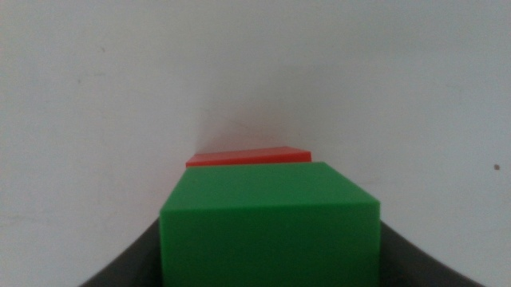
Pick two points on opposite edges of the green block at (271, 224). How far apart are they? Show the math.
Physical size ≈ 5.6 cm
Edges: (160, 224), (379, 224)
Apparent size = 379 - 160 = 219 px
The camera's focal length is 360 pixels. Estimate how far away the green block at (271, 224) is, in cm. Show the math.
Distance from the camera = focal length · physical size / apparent size = 360 · 5.6 / 219 = 9.2 cm
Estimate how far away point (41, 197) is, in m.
0.182
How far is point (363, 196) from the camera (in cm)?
9.7
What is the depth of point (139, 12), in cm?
18.4
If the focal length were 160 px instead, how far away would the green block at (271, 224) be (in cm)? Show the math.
Distance from the camera = focal length · physical size / apparent size = 160 · 5.6 / 219 = 4.1 cm
